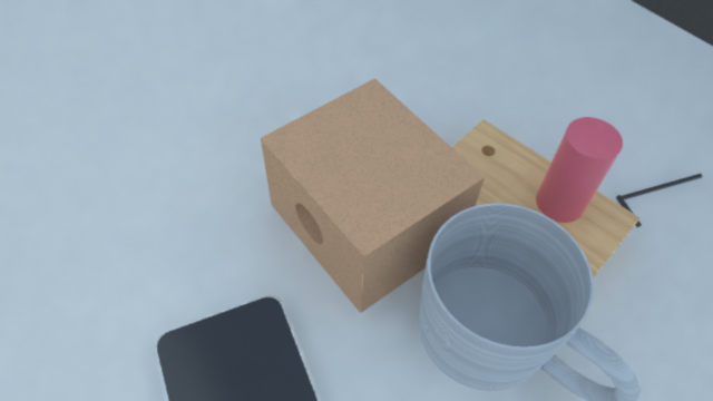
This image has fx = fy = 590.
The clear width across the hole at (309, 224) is 0.026 metres.
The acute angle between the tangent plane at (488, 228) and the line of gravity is 2°.
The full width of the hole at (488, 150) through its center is 0.009 metres.
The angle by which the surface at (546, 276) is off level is 87°.
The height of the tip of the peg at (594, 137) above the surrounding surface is 0.058 metres.
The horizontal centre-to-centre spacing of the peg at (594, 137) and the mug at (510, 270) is 0.087 metres.
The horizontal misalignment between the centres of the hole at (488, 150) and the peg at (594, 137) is 0.054 metres.
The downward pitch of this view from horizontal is 55°.
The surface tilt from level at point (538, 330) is 0°.
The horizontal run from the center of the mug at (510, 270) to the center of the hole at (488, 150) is 0.111 metres.
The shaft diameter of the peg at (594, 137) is 0.029 metres.
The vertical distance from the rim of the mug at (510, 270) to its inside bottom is 0.058 metres.
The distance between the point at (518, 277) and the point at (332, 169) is 0.123 metres.
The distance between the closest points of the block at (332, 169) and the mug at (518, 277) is 0.008 metres.
